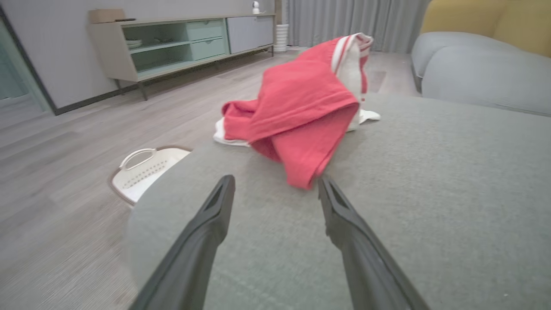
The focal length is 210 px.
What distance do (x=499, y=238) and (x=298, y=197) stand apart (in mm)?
164

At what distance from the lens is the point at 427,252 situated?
157mm

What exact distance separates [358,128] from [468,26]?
9.028ft

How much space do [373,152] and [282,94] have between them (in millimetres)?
129

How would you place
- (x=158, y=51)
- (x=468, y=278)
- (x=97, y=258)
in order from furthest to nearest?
(x=158, y=51) → (x=97, y=258) → (x=468, y=278)

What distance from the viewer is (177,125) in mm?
1186

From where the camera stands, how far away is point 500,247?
15.2cm

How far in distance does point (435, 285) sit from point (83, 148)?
1.398 metres

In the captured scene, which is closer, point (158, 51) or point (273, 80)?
point (273, 80)

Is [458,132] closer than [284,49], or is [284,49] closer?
[458,132]

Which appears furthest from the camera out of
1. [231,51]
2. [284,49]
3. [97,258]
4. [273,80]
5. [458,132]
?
[284,49]

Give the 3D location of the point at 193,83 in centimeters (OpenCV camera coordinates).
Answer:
(-73.6, -72.1, 186.2)

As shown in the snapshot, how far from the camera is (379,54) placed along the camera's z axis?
2.885m

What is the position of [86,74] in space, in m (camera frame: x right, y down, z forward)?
(-1.343, -0.640, 1.426)

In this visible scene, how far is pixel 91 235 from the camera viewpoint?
0.620m

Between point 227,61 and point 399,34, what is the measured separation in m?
2.402

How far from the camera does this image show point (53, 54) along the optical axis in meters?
1.236

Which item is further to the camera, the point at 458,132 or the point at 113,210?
the point at 113,210

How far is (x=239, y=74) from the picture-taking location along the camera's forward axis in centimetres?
208.3

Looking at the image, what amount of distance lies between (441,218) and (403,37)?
3.648 meters

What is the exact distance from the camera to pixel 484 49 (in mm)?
992

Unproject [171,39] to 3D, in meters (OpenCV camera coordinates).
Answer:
(-0.866, -1.038, 1.708)

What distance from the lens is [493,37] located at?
1835 mm
